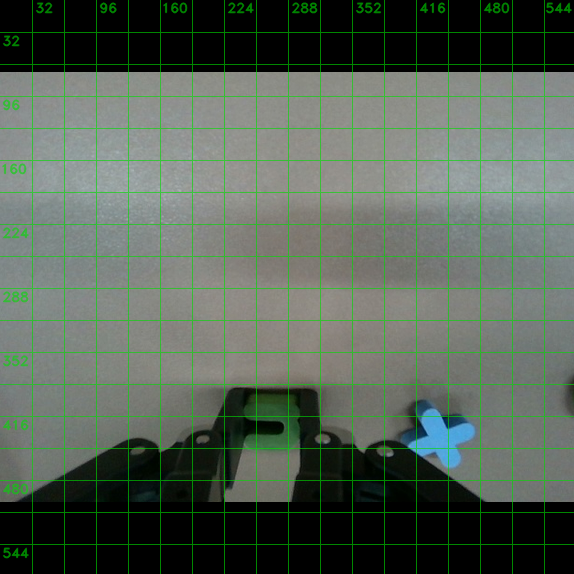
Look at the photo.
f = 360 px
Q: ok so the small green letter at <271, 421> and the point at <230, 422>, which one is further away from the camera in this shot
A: The small green letter at <271, 421>.
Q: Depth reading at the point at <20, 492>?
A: 17.0 cm.
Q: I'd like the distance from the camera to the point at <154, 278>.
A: 14.8 cm.
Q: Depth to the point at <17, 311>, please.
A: 15.3 cm.
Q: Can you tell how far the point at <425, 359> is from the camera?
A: 15.1 cm.
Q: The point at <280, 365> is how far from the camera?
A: 15.4 cm.
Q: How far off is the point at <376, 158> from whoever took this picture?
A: 13.7 cm.
